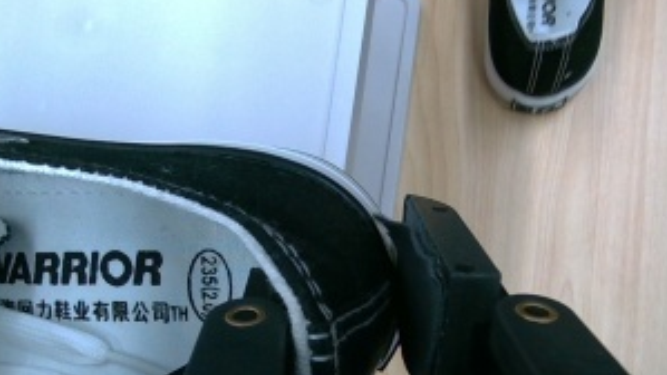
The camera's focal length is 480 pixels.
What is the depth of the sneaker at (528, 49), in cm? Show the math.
Physical size ≈ 6.6 cm
Edge pixels: (485, 49), (598, 49)
Size in pixels = 598 − 485 = 113 px
Distance = focal length × physical size ÷ size in pixels = 480 × 6.6 ÷ 113 = 28.0 cm
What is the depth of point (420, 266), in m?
0.09
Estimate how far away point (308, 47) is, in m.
0.20
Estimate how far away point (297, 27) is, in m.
0.20
